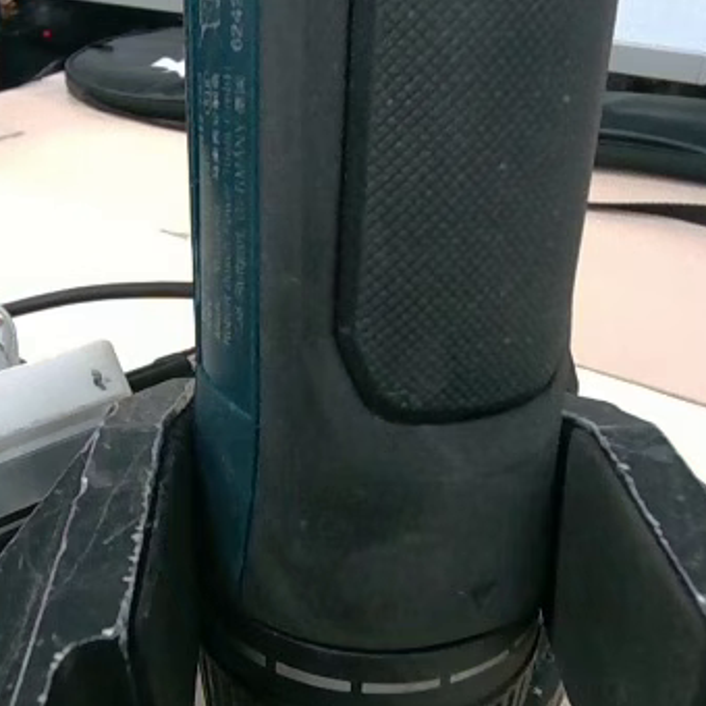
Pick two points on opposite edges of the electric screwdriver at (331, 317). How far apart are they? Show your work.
Physical size ≈ 3.3 cm
Edge pixels: (198, 317), (569, 317)
Size in pixels = 569 - 198 = 371 px
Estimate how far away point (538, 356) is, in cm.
7.1
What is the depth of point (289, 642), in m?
0.077
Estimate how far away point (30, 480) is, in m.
0.145
